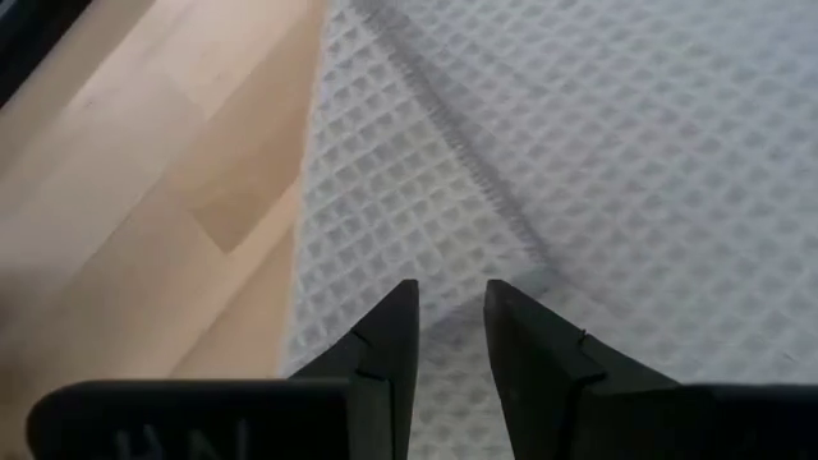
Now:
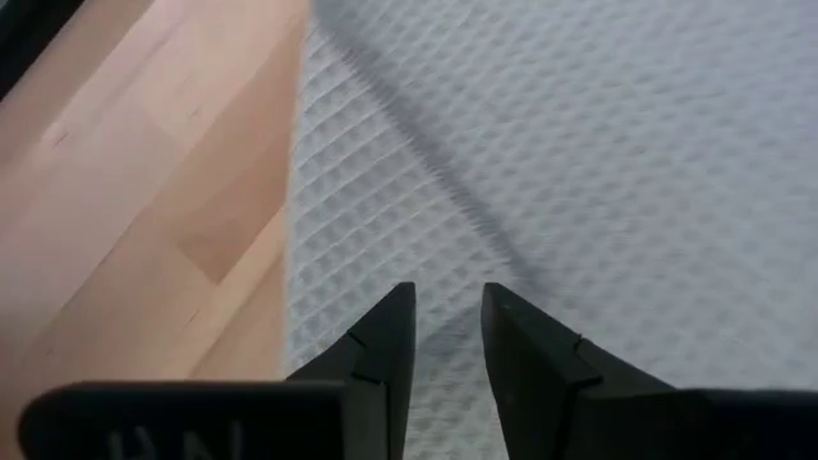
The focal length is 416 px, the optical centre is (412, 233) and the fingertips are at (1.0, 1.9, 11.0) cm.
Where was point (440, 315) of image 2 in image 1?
[452, 299]
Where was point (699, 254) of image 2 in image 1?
[750, 251]
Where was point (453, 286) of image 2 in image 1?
[467, 270]
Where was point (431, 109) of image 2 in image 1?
[459, 80]
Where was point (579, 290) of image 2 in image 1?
[609, 283]
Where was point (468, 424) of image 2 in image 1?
[474, 419]
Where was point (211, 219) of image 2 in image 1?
[228, 186]
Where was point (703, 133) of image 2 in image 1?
[766, 114]
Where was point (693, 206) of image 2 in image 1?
[748, 196]
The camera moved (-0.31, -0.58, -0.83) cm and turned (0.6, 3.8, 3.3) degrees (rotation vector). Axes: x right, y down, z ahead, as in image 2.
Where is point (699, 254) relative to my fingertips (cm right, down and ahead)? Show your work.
Same point in image 1: (750, 251)
Lens distortion: small, but the shift is too small to rely on once the turn is undone
Depth ~ 12.2 cm
Right of the camera = (x - centre x) * depth / focal length = (699 - 412) * 12.2 / 416 = 8.4 cm
Down from the camera = (y - centre y) * depth / focal length = (254 - 233) * 12.2 / 416 = 0.6 cm
Offset = (right, down, depth) - fingertips = (8.4, 0.6, 12.2) - (1.0, 1.9, 11.0) = (7.4, -1.3, 1.2) cm
Is that point where the fingertips would close? no
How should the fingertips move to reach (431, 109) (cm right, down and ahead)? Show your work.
Same point in image 1: (459, 80)
Lens distortion: small
Without the rotation = (459, 80) rotated by (-0.6, -3.8, -3.3) degrees = (422, 84)
Shift in y = 84 - 109 = -25 px
Pixels from centre = 84 - 233 = -149 px
Depth = (focal length * move down - pixels from centre * move ahead) / shift = (416 * (-0.58) - (-149) * (-0.83)) / (-25) = (-241.28 - 123.67) / (-25) = -364.95 / (-25) = 14.6 cm
Right of the camera = (x - centre x) * depth / focal length = (431 - 412) * 14.6 / 416 = 0.7 cm
Down from the camera = (y - centre y) * depth / focal length = (109 - 233) * 14.6 / 416 = -4.4 cm
Offset = (right, down, depth) - fingertips = (0.7, -4.4, 14.6) - (1.0, 1.9, 11.0) = (-0.3, -6.3, 3.6) cm
Is that point where the fingertips would close? no
